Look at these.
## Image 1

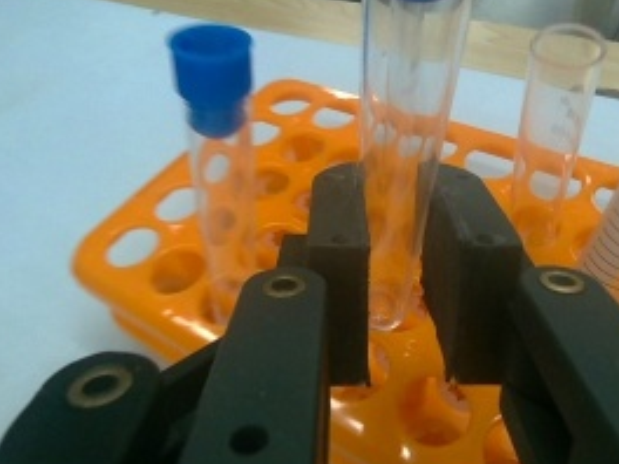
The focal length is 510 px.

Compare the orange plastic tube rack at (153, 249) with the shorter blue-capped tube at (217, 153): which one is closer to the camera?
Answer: The shorter blue-capped tube
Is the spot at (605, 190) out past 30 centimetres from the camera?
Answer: Nope
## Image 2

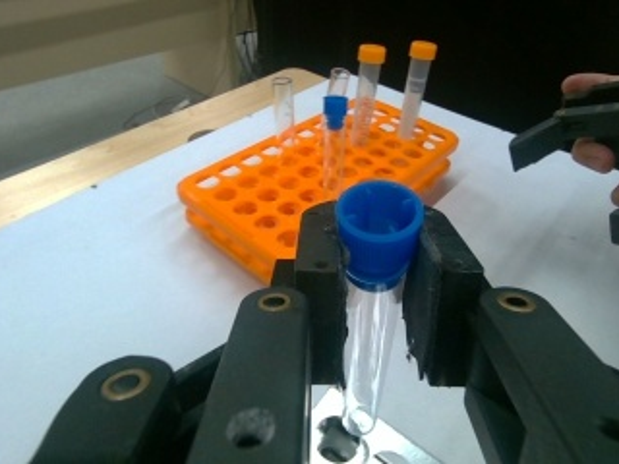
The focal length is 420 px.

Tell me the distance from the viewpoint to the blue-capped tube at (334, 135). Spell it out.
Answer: Twenty-eight centimetres
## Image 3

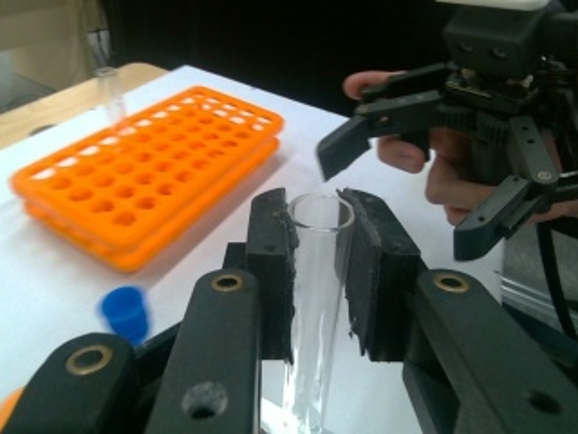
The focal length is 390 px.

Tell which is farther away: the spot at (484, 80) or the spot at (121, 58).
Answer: The spot at (121, 58)
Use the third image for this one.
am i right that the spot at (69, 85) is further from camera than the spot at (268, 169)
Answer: Yep
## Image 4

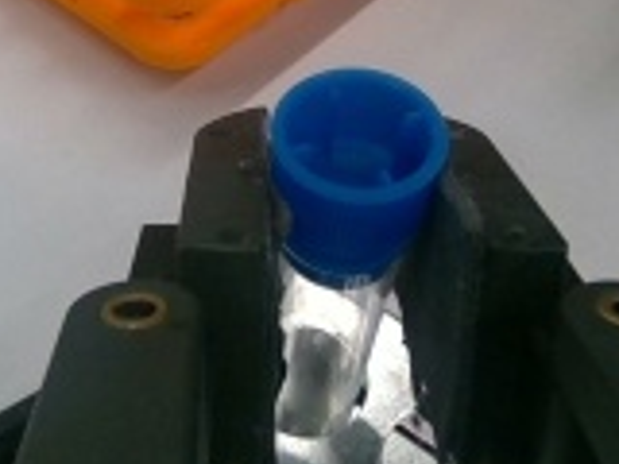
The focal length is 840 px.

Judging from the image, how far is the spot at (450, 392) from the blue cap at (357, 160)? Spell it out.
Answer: Three centimetres
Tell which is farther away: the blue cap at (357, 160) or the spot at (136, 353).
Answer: The blue cap at (357, 160)
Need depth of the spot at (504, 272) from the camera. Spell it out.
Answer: Eight centimetres
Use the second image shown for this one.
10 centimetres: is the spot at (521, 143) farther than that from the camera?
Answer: Yep
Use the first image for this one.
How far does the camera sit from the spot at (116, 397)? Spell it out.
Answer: Six centimetres
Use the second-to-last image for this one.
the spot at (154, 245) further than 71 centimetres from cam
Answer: Nope
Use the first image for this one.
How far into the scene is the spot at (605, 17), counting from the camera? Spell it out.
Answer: One hundred twenty-seven centimetres
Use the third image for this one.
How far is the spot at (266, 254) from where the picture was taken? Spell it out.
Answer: Eight centimetres
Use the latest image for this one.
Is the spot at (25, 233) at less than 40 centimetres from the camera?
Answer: Yep
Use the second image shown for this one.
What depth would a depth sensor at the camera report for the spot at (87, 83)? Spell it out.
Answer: Two hundred ten centimetres
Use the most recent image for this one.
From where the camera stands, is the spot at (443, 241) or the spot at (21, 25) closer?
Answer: The spot at (443, 241)
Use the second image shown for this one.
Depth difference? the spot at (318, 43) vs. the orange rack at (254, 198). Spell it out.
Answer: One hundred eight centimetres
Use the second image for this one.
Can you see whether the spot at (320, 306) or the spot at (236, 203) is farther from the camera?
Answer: The spot at (236, 203)
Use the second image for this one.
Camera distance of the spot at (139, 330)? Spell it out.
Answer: Twenty-eight centimetres
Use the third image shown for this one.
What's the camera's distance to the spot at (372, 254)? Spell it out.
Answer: Eight centimetres
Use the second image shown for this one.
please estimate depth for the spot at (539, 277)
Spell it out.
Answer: Thirty-three centimetres
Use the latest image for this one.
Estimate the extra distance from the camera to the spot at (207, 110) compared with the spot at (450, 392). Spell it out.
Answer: Sixteen centimetres
